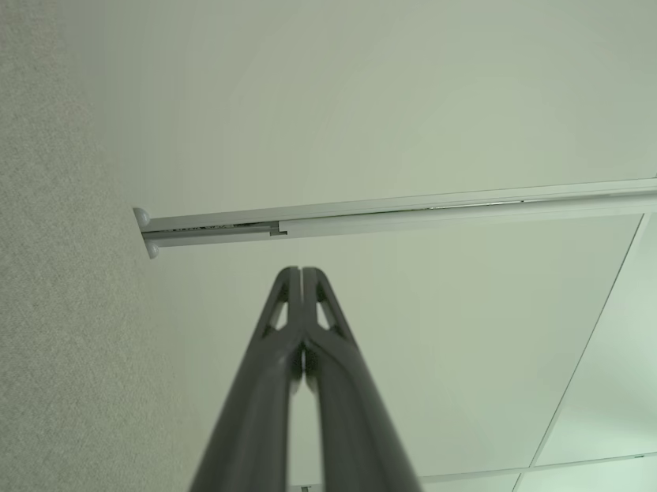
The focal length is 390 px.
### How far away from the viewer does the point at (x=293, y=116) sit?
The depth is 59.7 cm.

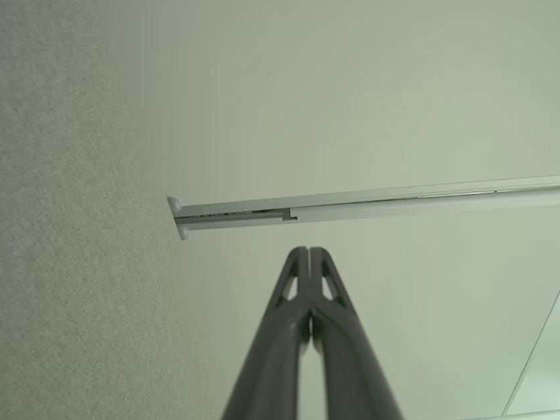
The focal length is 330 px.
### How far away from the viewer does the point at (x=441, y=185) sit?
The depth is 62.0 cm.

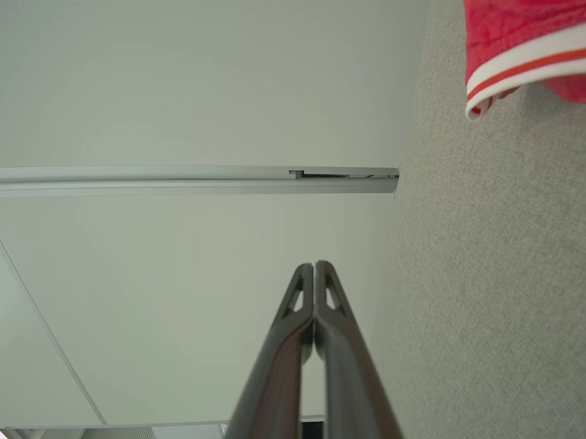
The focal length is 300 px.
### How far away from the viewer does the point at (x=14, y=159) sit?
The depth is 59.8 cm.

